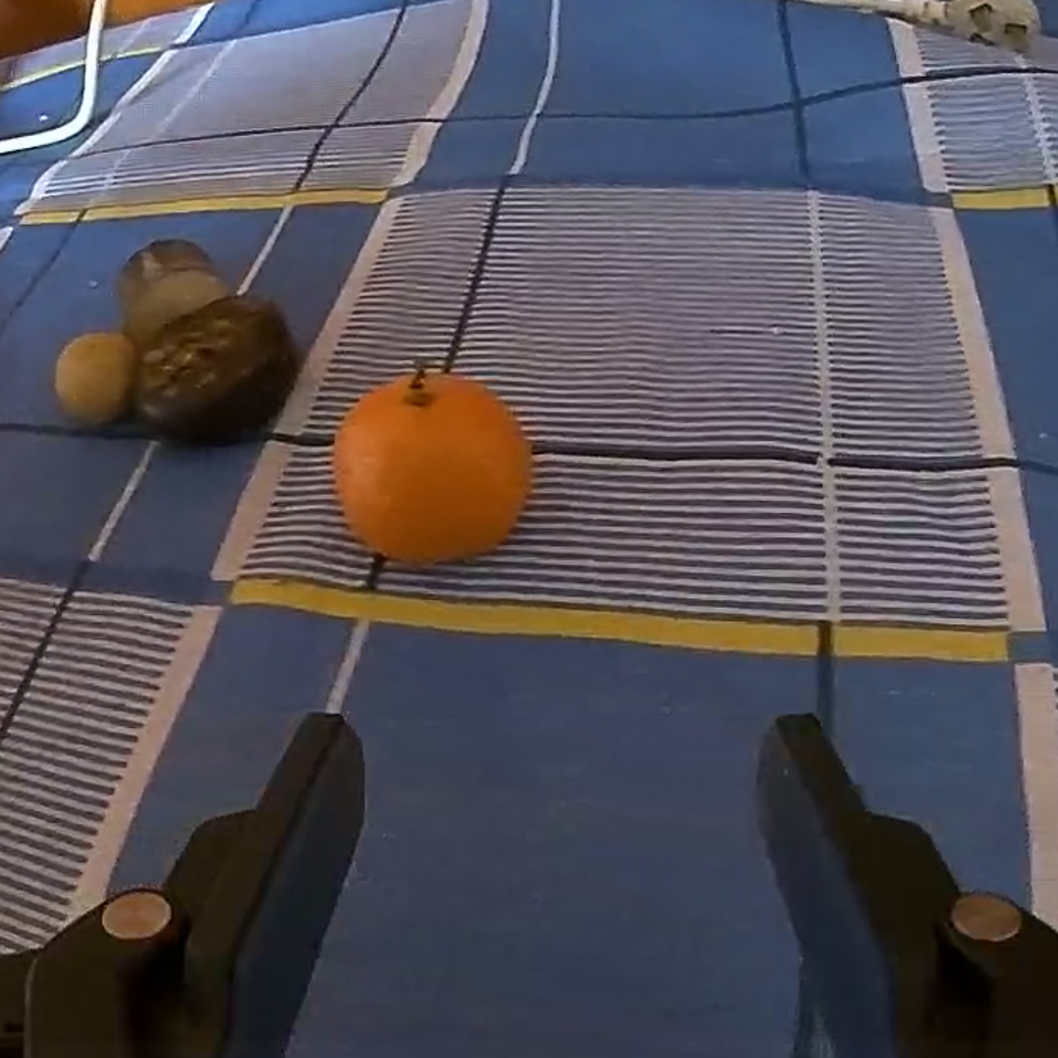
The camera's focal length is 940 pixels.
distance from the small yellow fruit @ <99, 364> to the dark brown wrinkled fruit @ <217, 371>?
Around 0.040 m.

Depth of the small yellow fruit @ <99, 364> from the viewer?
Around 0.230 m.

open gripper how much for the orange @ <429, 454>?
Around 0.040 m.

The orange @ <429, 454> is how far from the camera?
Around 0.179 m.

